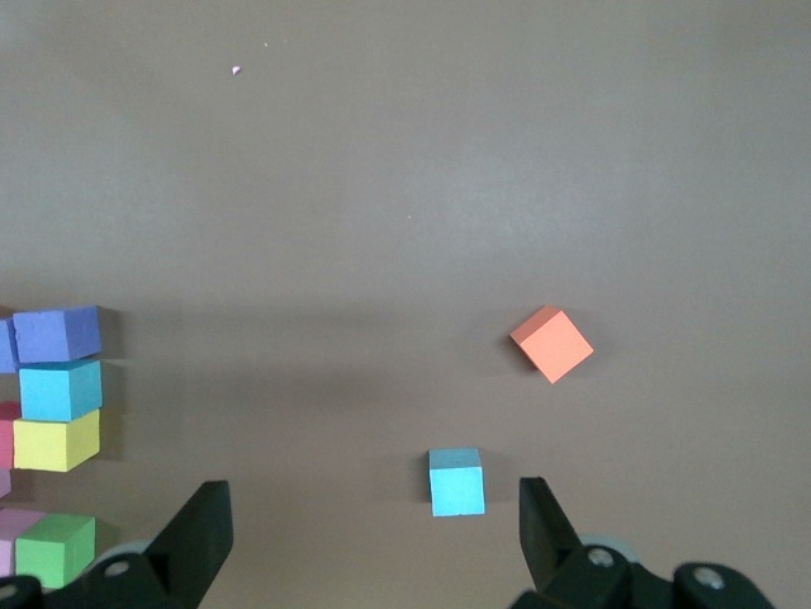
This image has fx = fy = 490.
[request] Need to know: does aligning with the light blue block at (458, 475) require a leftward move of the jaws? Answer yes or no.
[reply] No.
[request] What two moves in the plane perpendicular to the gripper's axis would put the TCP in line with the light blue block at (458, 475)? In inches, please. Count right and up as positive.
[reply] (2.8, -7.2)
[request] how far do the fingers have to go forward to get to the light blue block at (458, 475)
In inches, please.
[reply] 15.3
